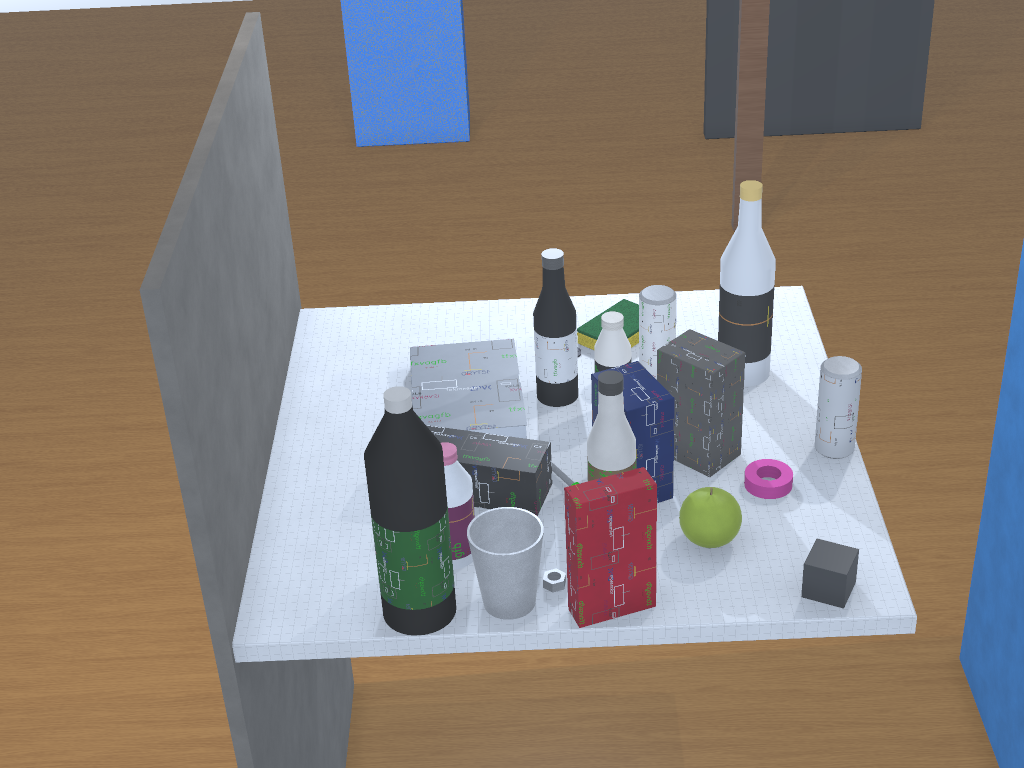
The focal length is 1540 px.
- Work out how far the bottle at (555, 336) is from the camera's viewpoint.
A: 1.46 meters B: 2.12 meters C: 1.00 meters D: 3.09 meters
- B
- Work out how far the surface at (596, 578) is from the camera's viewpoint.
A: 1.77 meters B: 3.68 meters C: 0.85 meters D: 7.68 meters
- A
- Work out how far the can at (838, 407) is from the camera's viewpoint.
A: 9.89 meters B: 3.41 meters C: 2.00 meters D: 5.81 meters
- C
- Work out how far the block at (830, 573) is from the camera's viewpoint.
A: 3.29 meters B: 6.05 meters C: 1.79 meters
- C
